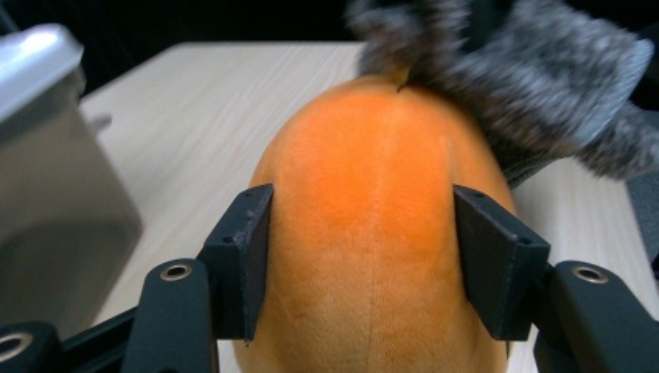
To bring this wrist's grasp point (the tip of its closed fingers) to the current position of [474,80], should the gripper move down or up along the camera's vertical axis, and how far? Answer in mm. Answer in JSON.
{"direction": "up", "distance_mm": 46}

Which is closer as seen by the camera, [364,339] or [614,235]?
[364,339]

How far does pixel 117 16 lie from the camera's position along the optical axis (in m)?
1.268

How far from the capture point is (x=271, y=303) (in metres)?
0.082

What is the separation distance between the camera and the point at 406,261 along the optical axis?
77 millimetres

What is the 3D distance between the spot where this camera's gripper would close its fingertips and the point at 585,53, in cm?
9.4

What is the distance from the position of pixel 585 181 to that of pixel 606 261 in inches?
2.62

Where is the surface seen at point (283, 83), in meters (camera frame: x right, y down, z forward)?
(-0.056, -0.125, 0.408)

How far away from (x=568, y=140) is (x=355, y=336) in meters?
0.104

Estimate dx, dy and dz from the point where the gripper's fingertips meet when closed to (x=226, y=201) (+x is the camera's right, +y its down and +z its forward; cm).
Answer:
(-9.1, 0.4, 15.0)

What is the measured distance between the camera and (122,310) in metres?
0.204

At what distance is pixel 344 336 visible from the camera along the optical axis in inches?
2.81

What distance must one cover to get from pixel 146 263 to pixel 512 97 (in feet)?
0.769

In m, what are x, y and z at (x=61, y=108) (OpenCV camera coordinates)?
(-0.148, -0.043, 0.185)

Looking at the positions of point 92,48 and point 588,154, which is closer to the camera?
point 588,154

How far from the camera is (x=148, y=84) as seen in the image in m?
0.471

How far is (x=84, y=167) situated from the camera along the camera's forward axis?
20.1 centimetres

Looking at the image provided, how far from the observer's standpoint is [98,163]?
0.700 feet

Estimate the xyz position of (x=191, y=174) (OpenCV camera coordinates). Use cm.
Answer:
(-12.1, -1.0, 29.7)

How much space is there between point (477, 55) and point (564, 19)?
3.2 centimetres

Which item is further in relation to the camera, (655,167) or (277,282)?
(655,167)

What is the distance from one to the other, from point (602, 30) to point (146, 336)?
0.519 ft

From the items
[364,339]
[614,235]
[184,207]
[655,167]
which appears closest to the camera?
[364,339]

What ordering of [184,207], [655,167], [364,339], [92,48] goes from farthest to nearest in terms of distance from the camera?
1. [92,48]
2. [184,207]
3. [655,167]
4. [364,339]

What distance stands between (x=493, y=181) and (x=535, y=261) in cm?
5.0

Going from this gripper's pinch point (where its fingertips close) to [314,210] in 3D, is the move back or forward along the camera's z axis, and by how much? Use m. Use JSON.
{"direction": "back", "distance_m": 0.029}

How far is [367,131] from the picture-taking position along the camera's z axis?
0.094 m
